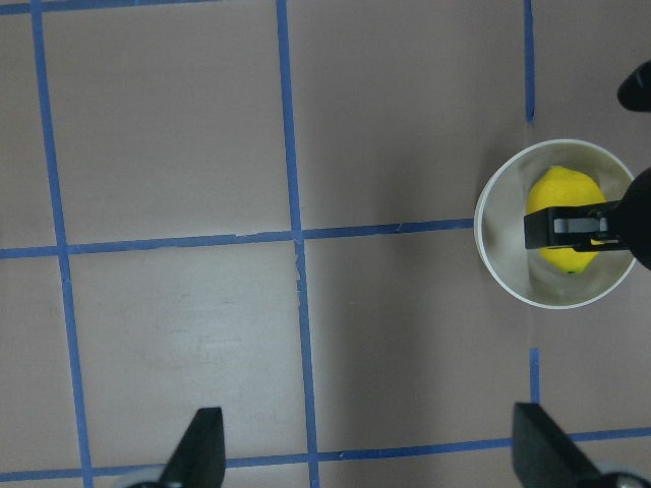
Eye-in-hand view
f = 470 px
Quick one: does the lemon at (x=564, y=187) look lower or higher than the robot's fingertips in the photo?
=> higher
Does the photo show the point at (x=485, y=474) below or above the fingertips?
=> below
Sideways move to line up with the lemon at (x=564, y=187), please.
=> right by 20.0 centimeters
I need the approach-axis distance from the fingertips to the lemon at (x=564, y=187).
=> 27.2 centimeters
